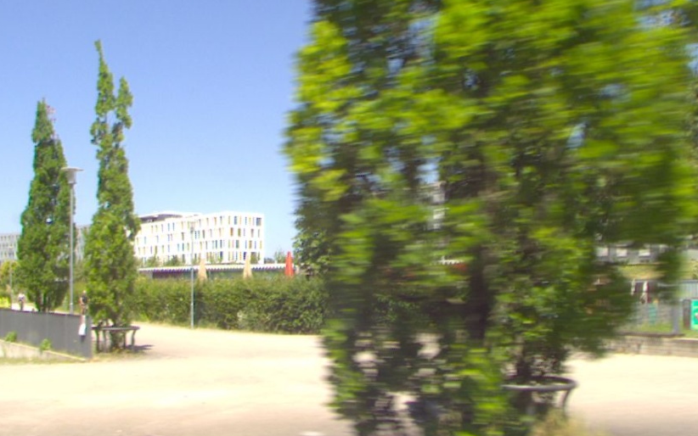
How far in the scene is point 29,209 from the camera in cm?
2499

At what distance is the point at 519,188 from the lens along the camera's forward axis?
4.33m

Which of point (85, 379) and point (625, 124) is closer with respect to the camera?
point (625, 124)

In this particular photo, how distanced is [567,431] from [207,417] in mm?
4758

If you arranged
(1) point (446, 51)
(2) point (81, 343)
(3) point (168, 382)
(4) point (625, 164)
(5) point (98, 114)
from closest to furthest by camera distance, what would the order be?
(4) point (625, 164), (1) point (446, 51), (3) point (168, 382), (2) point (81, 343), (5) point (98, 114)

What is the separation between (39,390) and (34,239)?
497 inches

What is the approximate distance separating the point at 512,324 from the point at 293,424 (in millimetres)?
6948

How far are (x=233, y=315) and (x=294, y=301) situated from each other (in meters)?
5.30

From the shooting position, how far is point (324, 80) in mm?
3698

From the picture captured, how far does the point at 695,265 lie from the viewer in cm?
371

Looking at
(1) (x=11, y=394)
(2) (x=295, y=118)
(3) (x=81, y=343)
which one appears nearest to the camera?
(2) (x=295, y=118)

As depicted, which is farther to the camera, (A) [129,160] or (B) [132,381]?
(A) [129,160]

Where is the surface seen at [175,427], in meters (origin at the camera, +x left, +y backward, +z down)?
(2.16, -10.06, 2.50)

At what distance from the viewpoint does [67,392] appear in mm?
12865

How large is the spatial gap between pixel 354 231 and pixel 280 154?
0.50 metres

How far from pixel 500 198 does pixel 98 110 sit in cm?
1721

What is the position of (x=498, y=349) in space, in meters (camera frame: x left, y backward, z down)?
(-0.75, -4.28, 0.65)

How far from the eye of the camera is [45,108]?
82.7 ft

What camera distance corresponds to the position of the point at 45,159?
82.3ft

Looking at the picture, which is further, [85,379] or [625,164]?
[85,379]

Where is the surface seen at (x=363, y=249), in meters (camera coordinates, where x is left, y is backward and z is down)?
(-0.06, -3.47, 0.13)

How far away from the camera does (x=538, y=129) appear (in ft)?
10.5

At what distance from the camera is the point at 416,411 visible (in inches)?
166
